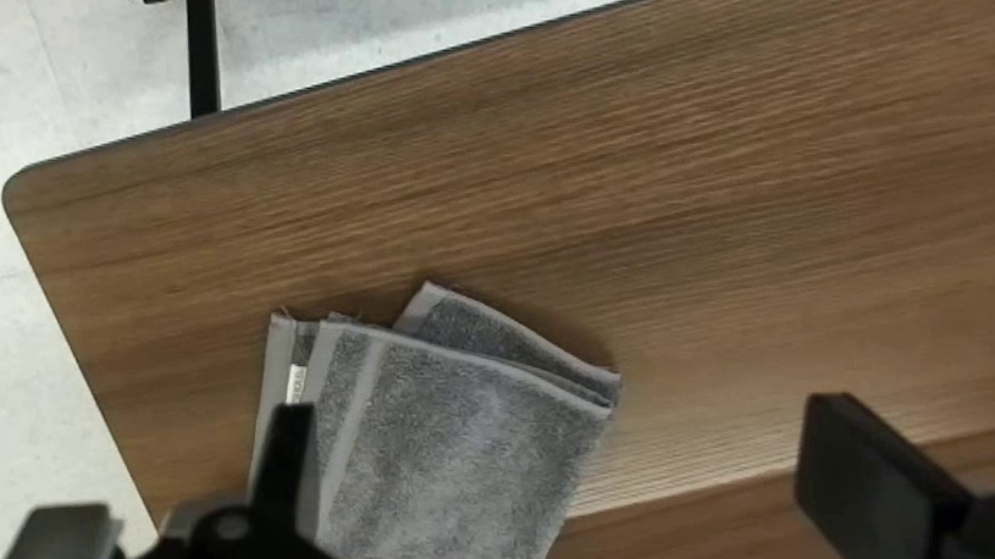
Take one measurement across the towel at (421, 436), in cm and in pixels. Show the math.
Actual span ≈ 19.3 cm
Endpoints: (266, 365), (570, 505)
Apparent span = √((570 − 266)² + (505 − 365)²) = 335 px
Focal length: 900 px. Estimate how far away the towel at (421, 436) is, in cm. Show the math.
Depth = focal length × actual span / apparent span = 900 × 19.3 / 335 = 51.9 cm
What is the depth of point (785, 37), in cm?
42.7
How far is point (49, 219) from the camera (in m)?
0.47
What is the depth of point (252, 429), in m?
0.52
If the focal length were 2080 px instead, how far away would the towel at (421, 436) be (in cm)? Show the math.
Depth = focal length × actual span / apparent span = 2080 × 19.3 / 335 = 119.8 cm
